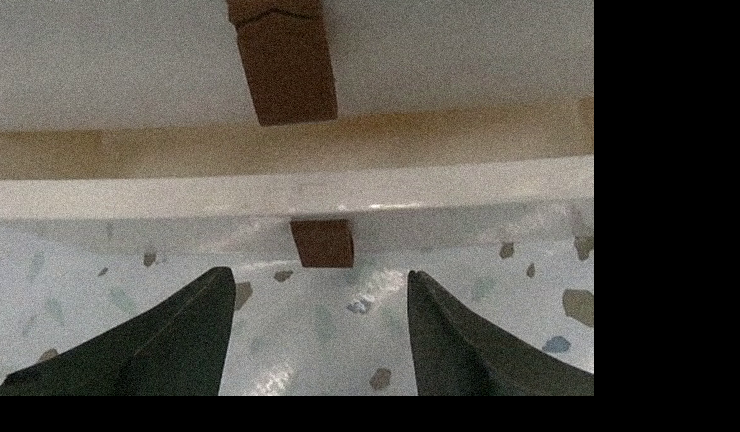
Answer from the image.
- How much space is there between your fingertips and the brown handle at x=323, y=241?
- The gap from the gripper tips to the brown handle at x=323, y=241 is around 3.2 cm.
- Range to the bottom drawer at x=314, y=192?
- Seen from the camera, the bottom drawer at x=314, y=192 lies at a depth of 15.7 cm.
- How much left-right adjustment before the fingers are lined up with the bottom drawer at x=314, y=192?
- Laterally, the bottom drawer at x=314, y=192 lies away from the gripper tips by 0.2 cm to the left.
